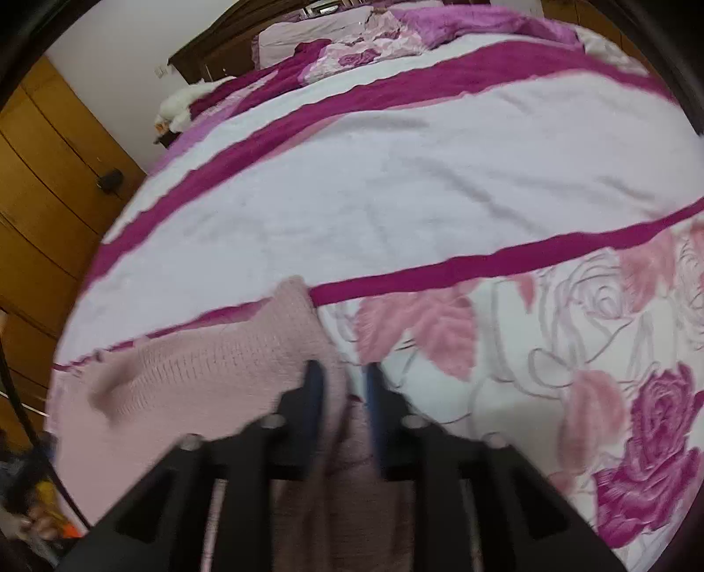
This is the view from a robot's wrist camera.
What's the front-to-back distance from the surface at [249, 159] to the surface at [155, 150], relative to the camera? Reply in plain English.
128.0 centimetres farther.

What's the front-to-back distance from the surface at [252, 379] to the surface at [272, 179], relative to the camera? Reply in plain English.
11.6 centimetres farther.

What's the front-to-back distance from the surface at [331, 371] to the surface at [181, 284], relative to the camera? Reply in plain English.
11.1 centimetres farther.

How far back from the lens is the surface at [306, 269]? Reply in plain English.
16.2 centimetres, roughly.

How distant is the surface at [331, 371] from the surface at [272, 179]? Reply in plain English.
Best guess: 21.6 centimetres.

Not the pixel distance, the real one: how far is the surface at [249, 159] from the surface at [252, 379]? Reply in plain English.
About 31.0 centimetres, straight-line.

